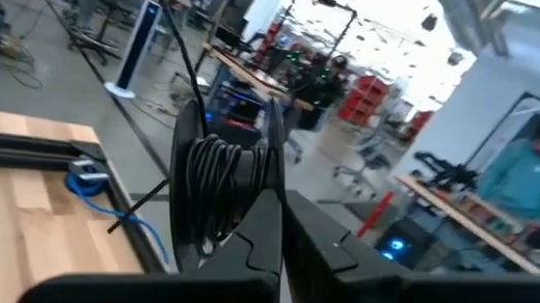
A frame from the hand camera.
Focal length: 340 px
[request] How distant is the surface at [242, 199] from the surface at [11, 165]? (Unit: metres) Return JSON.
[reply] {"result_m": 0.564}
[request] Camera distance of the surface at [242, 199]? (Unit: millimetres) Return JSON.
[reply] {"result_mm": 118}
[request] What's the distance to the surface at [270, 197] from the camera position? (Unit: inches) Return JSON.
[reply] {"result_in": 3.7}
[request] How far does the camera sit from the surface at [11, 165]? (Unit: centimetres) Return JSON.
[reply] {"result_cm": 50.8}
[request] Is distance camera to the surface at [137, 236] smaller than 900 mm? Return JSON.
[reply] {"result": true}
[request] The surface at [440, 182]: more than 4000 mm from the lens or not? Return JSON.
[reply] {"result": false}
